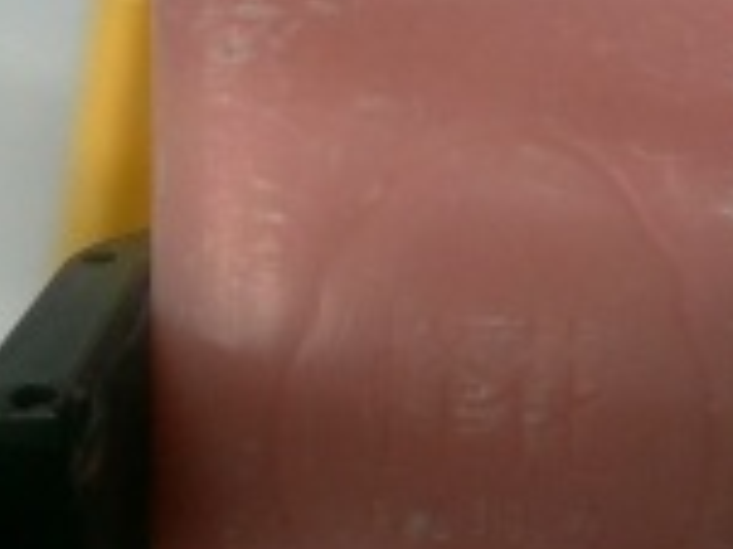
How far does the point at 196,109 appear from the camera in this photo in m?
0.071

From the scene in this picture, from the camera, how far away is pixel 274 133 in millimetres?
69

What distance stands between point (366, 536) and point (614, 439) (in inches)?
0.70

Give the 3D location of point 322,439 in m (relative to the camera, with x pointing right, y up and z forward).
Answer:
(-0.003, -0.011, 0.071)

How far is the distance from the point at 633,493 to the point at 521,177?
2.3cm

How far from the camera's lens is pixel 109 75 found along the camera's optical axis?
12.2cm

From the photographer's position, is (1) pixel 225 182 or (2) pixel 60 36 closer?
(1) pixel 225 182

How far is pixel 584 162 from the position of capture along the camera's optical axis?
68 millimetres

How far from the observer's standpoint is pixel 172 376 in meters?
0.076

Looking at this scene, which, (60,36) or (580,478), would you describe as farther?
(60,36)

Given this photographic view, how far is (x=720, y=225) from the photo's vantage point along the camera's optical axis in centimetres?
6.9

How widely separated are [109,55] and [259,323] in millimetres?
63

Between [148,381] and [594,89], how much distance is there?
1.50 inches

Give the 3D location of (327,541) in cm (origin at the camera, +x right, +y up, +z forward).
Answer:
(-0.3, -1.8, 7.3)

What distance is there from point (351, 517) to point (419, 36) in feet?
0.106

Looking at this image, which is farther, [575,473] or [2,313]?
[2,313]

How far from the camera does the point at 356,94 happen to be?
6.8 cm

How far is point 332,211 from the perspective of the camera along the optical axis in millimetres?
69

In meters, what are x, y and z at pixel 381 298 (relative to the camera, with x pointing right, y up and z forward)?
(0.001, -0.002, 0.069)

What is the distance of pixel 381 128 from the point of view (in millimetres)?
68

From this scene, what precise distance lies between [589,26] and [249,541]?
0.137 feet
